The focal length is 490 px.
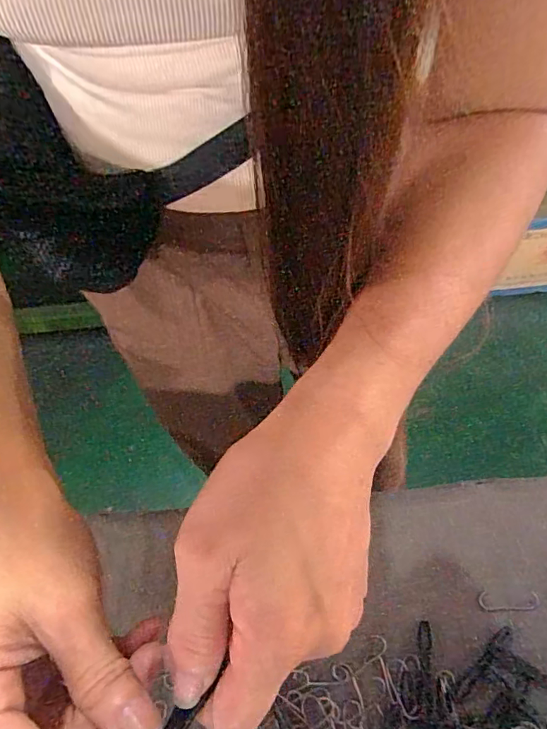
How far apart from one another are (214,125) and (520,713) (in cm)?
43.9

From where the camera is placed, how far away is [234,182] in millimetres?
350

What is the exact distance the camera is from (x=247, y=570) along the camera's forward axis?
14.2 centimetres

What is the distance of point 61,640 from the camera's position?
0.151m

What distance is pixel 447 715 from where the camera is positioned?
299 millimetres

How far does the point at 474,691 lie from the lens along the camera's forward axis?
308 millimetres

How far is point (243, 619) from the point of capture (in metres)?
0.141

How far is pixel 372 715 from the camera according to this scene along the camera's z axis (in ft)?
1.009

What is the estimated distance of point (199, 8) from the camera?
0.753ft

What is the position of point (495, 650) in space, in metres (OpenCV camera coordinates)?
(0.167, 0.217, 0.327)

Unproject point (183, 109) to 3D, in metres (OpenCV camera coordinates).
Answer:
(-0.053, -0.144, 0.325)

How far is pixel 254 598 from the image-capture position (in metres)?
0.139

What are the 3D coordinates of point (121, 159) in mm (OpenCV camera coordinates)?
(-98, -125, 350)
